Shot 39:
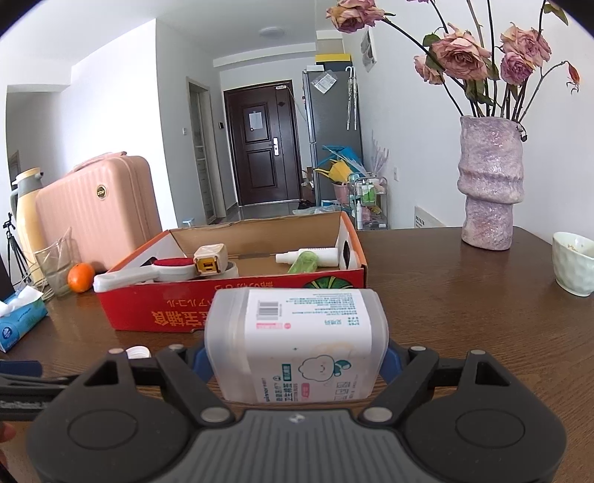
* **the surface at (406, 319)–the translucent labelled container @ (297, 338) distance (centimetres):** 21.6
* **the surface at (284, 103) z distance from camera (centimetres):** 395.4
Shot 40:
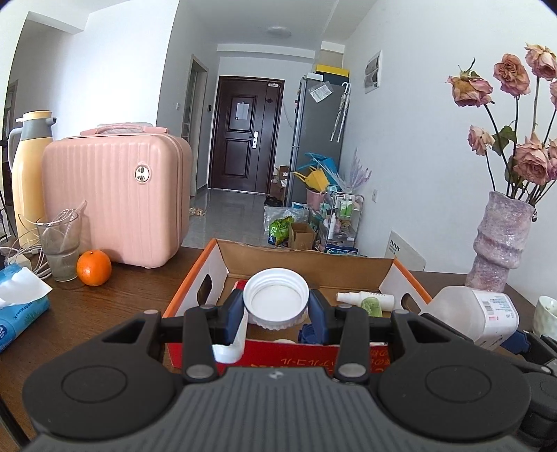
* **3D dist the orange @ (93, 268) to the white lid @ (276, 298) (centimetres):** 34.2
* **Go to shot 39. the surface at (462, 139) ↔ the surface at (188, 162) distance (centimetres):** 315.0
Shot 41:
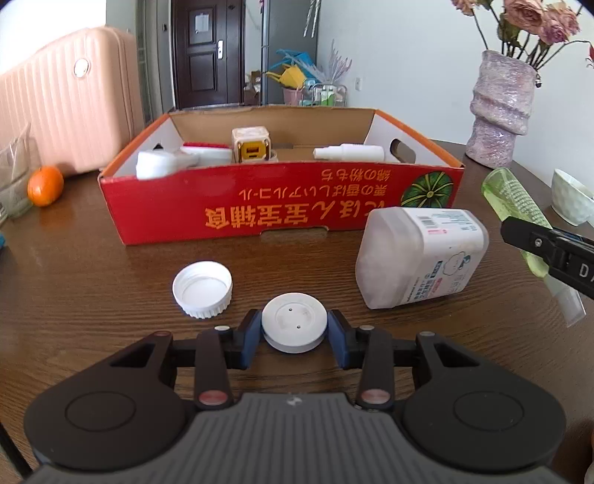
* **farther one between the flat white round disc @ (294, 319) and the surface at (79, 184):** surface at (79, 184)
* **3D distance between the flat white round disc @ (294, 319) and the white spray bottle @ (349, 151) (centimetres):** 27.0
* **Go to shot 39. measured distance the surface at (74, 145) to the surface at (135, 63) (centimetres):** 122.6
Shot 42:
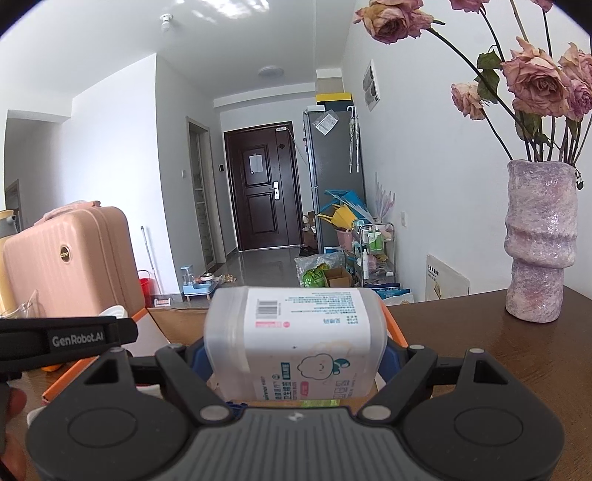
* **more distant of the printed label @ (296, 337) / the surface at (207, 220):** surface at (207, 220)
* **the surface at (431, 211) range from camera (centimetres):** 118.7
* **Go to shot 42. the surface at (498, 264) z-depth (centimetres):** 69.2
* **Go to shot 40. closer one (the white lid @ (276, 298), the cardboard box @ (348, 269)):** white lid
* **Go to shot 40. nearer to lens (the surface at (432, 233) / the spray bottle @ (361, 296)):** spray bottle @ (361, 296)
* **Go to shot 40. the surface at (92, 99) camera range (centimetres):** 208.4
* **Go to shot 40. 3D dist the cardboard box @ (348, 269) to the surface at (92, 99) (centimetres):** 315.1
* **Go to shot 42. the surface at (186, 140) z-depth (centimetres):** 292.6
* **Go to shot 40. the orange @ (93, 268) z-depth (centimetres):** 33.3
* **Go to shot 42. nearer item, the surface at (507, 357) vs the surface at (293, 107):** surface at (507, 357)
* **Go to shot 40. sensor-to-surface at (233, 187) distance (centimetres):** 466.1
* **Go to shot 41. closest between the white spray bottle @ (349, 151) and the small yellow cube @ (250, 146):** small yellow cube
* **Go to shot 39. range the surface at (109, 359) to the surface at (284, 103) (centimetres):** 474.9
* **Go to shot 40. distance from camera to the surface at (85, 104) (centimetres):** 209.2
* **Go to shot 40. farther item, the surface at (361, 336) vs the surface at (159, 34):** surface at (159, 34)
